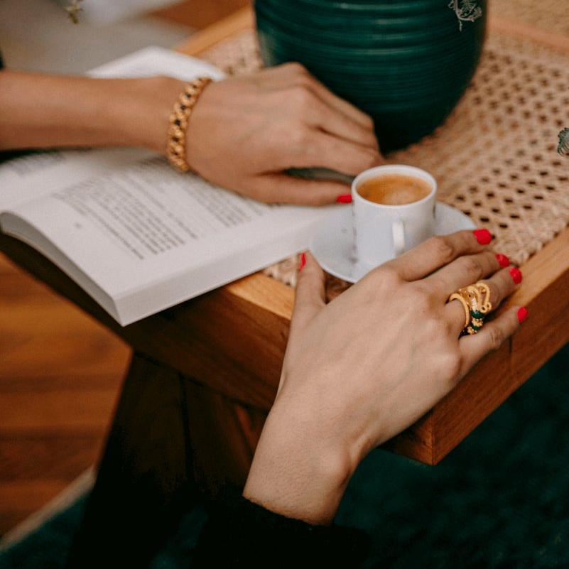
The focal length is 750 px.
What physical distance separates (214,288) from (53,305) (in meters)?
1.02

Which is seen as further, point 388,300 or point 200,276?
point 200,276

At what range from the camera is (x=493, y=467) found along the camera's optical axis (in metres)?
0.79

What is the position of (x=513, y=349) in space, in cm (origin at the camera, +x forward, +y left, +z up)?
(58, -18, -5)

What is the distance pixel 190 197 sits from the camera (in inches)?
28.2

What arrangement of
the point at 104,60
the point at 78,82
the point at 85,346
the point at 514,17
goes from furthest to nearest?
the point at 104,60
the point at 85,346
the point at 514,17
the point at 78,82

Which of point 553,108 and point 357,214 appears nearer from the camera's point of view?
point 357,214

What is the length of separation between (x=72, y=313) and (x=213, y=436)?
851 millimetres

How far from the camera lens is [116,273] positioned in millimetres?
616

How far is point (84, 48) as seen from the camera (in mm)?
2445

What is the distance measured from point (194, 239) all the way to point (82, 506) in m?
0.59

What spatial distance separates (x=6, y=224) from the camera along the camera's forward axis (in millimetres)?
703

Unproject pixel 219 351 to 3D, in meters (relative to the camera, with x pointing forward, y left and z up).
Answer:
(0.66, 0.06, -0.06)

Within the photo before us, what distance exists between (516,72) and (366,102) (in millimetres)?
245

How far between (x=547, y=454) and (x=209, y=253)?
44 cm

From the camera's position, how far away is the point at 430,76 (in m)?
0.69

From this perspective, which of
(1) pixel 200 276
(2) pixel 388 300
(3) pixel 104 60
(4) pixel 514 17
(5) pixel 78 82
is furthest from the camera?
(3) pixel 104 60

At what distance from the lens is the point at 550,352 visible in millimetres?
632

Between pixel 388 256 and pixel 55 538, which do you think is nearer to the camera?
pixel 388 256

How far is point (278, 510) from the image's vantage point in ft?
1.69

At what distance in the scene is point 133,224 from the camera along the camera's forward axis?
2.22 feet

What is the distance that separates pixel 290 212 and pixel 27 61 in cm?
195

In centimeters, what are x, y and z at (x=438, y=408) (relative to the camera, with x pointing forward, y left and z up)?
(52, -11, -9)
